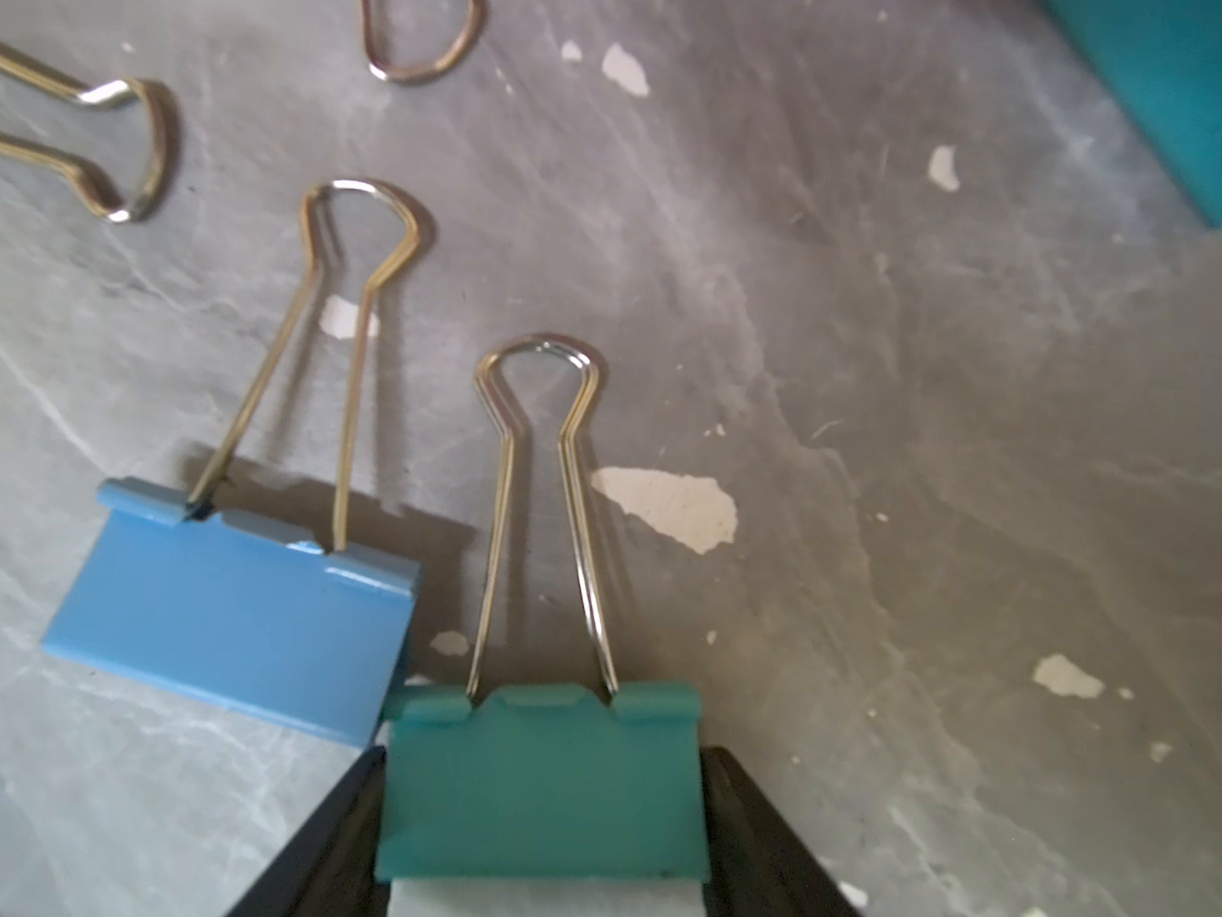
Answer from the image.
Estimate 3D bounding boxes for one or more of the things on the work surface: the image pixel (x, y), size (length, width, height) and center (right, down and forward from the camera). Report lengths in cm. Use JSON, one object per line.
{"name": "blue binder clip", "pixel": [245, 611], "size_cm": [7.6, 5.0, 1.8], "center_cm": [-4.9, -0.3, 7.7]}

